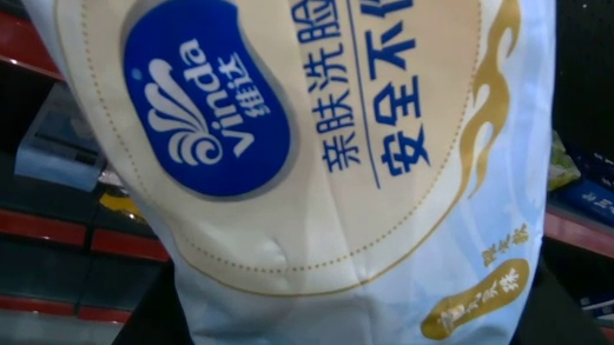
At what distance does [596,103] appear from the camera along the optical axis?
2.534 ft

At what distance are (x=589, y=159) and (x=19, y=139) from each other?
3.037ft

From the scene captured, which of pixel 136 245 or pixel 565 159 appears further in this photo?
pixel 136 245

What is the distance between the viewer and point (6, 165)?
0.62 m

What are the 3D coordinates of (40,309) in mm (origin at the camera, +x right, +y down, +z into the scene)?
(-619, 318, 880)

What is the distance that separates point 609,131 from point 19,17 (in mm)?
1041

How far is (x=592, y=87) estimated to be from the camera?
741 millimetres

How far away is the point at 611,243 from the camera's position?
0.63 m

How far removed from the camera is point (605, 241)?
62.5 centimetres

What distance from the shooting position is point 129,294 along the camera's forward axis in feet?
3.18

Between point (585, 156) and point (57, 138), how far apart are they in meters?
0.85

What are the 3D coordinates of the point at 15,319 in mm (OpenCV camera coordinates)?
(-695, 352, 904)

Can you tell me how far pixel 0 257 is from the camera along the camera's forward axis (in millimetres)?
870

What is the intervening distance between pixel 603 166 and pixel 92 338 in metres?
1.17

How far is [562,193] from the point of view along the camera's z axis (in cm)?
56.1

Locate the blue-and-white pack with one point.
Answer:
(323, 147)
